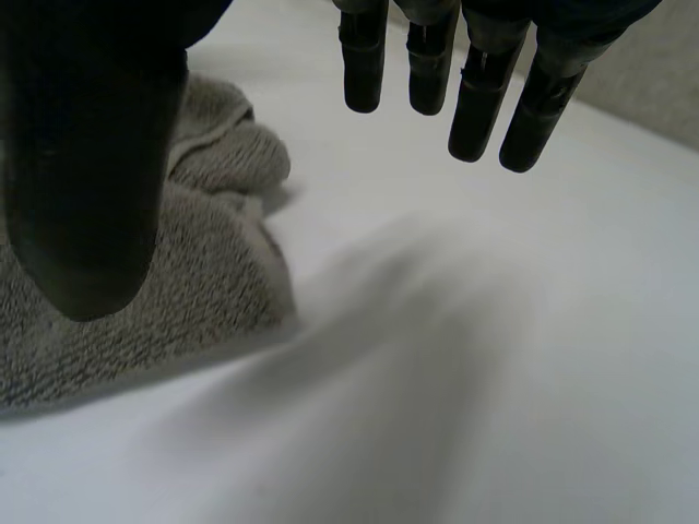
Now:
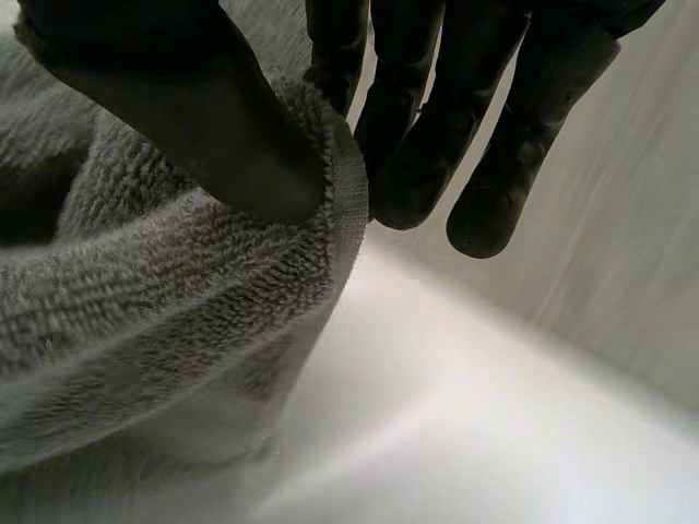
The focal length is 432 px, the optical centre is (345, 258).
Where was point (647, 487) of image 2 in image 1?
[620, 177]
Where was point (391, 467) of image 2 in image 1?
[415, 165]
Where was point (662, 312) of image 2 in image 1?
[658, 41]
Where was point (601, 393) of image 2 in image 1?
[590, 124]
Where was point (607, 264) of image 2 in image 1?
out of view
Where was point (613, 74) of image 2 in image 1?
out of view
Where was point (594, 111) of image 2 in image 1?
out of view
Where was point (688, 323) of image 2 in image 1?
[681, 48]
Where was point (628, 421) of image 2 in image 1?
[611, 141]
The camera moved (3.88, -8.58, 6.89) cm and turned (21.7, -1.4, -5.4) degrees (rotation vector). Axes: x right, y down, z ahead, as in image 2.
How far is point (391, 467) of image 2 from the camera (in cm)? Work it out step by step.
In image 1: (415, 165)
Lens distortion: small
Corrected for the turn = (415, 165) rotated by (-21.7, 1.4, 5.4) degrees = (426, 338)
Disparity in y = 338 - 467 = -129 px
Pixels from centre = 338 - 258 = 80 px
Depth = (focal length × move down - pixels from centre × move ahead) / disparity = (432 × (-8.58) - 80 × 6.89) / (-129) = (-3706.56 - 551.2) / (-129) = -4257.76 / (-129) = 33.0 cm
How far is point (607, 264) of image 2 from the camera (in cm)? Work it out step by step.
In image 1: out of view, so can't triangulate
Estimated depth ≈ 55.6 cm
